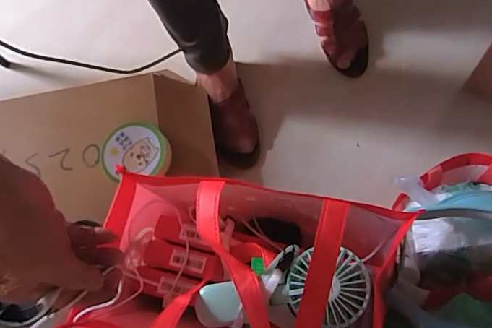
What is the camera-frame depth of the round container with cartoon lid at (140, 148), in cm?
60.4
